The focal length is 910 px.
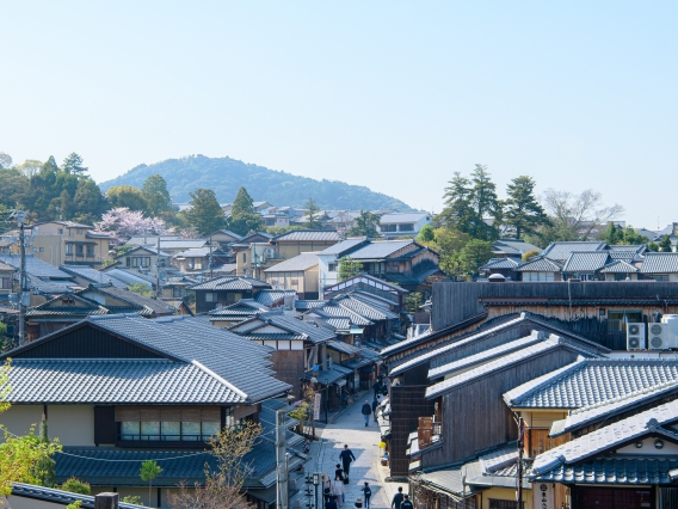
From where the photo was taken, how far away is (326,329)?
50.4 meters

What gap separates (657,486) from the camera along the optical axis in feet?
49.0

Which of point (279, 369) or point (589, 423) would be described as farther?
point (279, 369)

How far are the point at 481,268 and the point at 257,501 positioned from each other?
5136 cm

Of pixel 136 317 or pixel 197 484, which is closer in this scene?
pixel 197 484

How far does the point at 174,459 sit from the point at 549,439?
29.1ft

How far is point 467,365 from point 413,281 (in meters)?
49.5

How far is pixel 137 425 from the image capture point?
22404 mm

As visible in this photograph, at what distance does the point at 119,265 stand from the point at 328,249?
716 inches

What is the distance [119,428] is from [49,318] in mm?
23591

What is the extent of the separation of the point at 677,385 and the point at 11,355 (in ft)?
55.8

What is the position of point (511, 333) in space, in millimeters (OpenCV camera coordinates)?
(5225, 2405, 27440)

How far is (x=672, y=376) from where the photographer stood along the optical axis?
20.1 m

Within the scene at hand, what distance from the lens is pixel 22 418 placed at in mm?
22940

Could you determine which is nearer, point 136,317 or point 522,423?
point 522,423

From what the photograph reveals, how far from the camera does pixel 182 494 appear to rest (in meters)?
21.0

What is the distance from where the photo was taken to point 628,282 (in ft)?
101

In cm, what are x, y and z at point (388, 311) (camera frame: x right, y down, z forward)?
(343, 393, 6281)

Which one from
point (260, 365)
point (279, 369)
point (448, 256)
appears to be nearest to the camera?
point (260, 365)

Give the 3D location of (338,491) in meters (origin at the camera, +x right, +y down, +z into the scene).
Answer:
(-0.02, 6.93, 26.56)

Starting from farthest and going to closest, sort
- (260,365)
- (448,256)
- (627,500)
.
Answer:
(448,256), (260,365), (627,500)

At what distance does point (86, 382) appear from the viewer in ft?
74.7

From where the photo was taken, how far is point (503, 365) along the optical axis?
2262 centimetres
